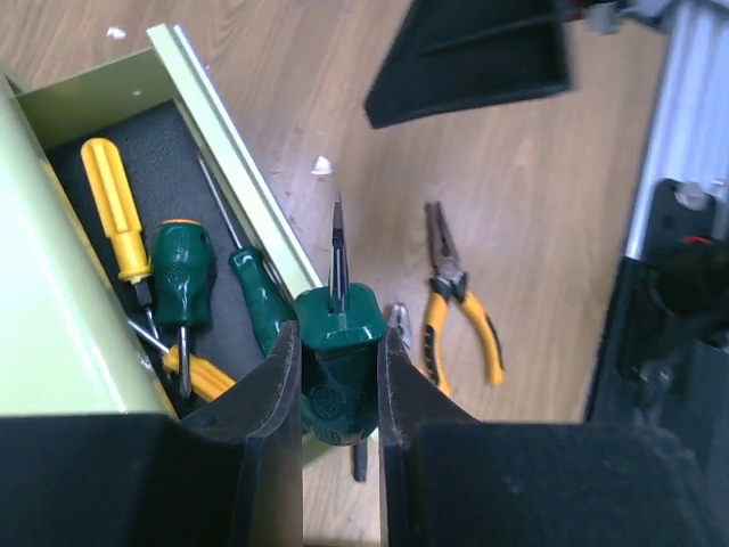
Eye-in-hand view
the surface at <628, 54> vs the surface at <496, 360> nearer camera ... the surface at <496, 360>
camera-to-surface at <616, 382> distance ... 40 cm
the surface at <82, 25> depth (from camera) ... 36 cm
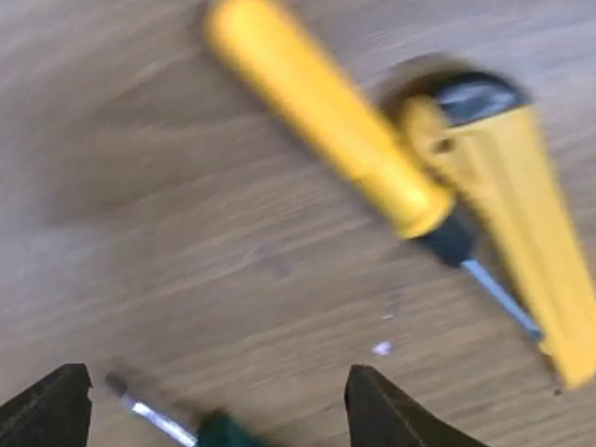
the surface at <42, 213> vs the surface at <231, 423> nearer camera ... the surface at <42, 213>
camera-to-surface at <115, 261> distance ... 19 cm
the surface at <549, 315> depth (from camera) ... 22 cm
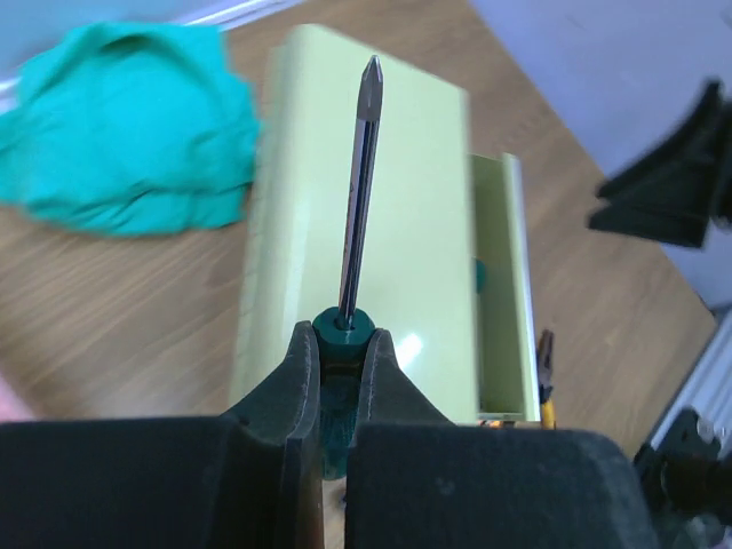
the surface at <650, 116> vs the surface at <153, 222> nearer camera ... the surface at <153, 222>
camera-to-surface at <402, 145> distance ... 31 cm
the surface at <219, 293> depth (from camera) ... 43 cm
